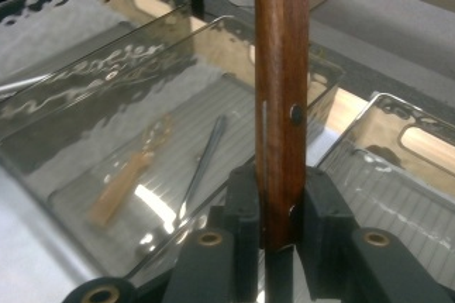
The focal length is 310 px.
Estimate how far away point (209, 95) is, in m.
0.373
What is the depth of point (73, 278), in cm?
24.3
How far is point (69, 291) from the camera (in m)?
0.237
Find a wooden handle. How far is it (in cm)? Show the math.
Position in the image: (117, 190)
Opposite edges: (94, 223), (143, 152)
Apparent span = √((143 − 94)² + (223 − 152)²) = 86 px
Real span ≈ 8.0 cm
Distance from the camera = focal length × real span ÷ apparent span = 310 × 8.0 ÷ 86 = 28.8 cm
